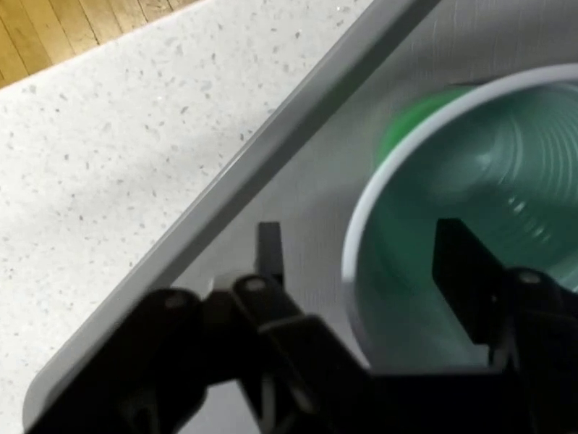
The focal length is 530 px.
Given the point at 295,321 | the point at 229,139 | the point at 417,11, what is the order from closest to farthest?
the point at 295,321 → the point at 417,11 → the point at 229,139

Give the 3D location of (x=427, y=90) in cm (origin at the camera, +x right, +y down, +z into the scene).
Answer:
(5.8, -5.3, 22.6)

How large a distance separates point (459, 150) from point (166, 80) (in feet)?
0.430

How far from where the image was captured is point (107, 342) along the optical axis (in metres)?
0.104

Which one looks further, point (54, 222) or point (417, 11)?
point (54, 222)

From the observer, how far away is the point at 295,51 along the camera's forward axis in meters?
0.226

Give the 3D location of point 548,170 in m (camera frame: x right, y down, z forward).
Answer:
(0.098, -0.018, 0.207)

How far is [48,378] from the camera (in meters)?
0.274

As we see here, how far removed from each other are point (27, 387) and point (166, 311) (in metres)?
0.236

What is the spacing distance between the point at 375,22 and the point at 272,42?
1.71 inches

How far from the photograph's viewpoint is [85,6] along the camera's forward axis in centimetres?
104.2

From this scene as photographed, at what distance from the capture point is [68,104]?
9.47 inches

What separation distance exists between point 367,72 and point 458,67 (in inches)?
1.47

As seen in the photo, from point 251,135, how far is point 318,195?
0.137 ft

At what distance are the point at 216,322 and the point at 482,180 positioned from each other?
153 millimetres

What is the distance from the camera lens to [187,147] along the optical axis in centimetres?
24.4

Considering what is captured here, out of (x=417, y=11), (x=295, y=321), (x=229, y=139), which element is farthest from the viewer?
(x=229, y=139)

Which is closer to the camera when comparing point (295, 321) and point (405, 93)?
point (295, 321)

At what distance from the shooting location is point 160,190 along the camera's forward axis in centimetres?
25.2

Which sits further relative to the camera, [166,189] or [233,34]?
[166,189]

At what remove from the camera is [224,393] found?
287mm

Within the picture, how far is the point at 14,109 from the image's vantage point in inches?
9.58

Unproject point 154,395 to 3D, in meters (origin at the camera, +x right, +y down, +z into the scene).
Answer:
(-0.025, 0.033, 0.097)
